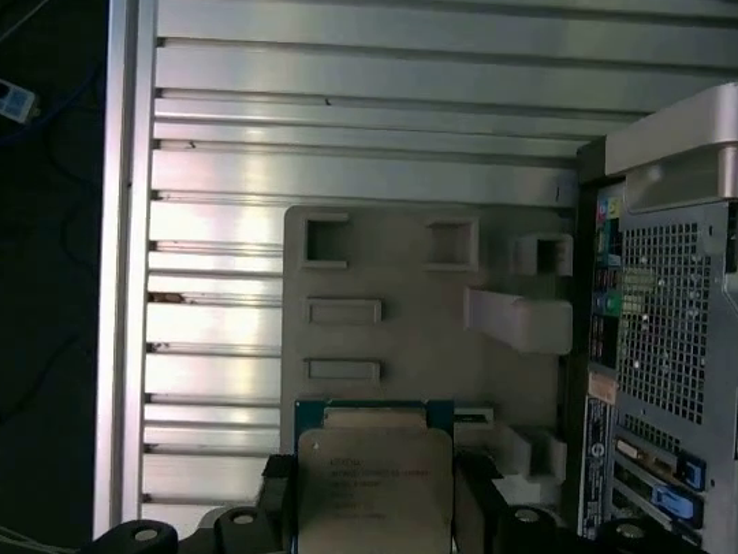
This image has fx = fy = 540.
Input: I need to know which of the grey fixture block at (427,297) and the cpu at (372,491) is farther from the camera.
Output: the grey fixture block
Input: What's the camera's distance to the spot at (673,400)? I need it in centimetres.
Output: around 32.7 cm
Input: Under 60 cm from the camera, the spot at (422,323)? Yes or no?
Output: yes
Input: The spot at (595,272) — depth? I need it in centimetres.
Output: around 41.8 cm
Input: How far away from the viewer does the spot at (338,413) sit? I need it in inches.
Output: around 6.0 in
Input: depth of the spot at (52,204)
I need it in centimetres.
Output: around 117.5 cm
